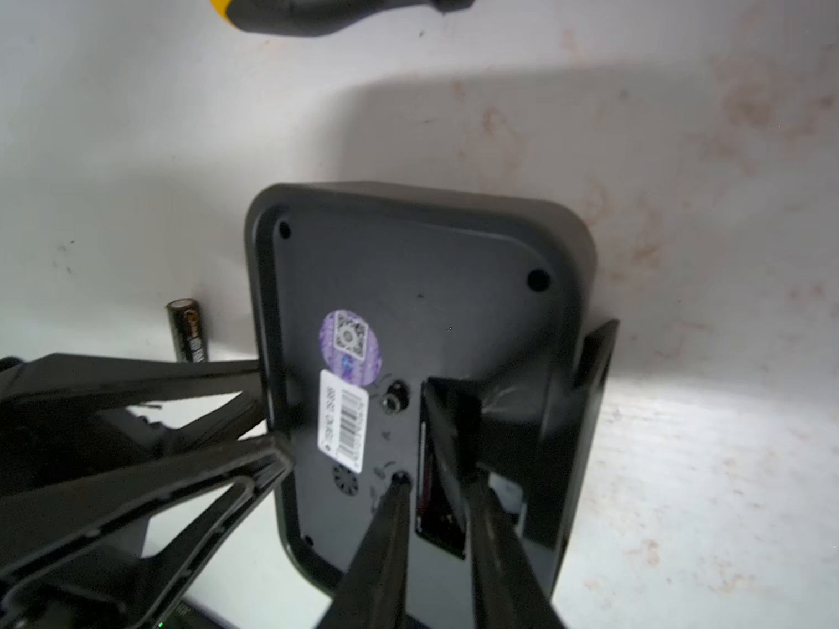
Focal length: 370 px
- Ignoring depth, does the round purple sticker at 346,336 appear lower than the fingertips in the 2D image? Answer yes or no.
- no
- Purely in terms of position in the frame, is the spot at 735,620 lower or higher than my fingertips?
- lower
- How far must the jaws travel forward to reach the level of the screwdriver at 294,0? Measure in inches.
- approximately 2.5 inches
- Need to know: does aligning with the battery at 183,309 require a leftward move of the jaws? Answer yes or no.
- yes
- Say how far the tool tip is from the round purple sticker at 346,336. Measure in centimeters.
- approximately 4.9 centimeters
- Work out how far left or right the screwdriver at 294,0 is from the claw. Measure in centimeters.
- left by 4.0 centimeters
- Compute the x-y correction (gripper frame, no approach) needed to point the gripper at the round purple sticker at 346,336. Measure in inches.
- left by 1.0 inches / up by 1.2 inches
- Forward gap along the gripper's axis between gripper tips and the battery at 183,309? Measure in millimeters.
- approximately 109 millimeters
